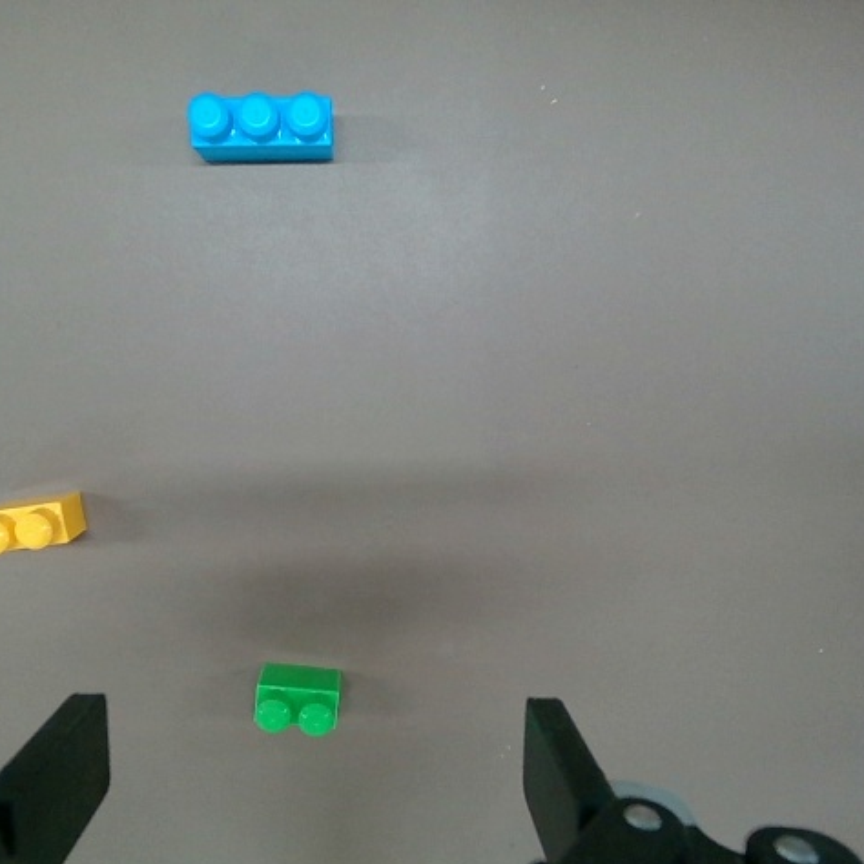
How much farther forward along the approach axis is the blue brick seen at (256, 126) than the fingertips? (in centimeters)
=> ~31.5 centimeters.
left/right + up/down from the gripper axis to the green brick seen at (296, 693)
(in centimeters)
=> 4.2 centimeters left / 15.7 centimeters down.
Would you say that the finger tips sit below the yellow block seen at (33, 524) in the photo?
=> Yes.
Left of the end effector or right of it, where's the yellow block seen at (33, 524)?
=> Left.
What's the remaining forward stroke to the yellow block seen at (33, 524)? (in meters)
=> ~0.329 meters.
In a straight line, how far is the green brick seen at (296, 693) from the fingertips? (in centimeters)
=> ~39.1 centimeters.
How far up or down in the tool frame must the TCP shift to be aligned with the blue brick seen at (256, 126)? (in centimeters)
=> 24.3 centimeters up.
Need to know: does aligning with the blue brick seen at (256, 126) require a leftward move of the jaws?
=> Yes.
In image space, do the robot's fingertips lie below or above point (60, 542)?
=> Below.
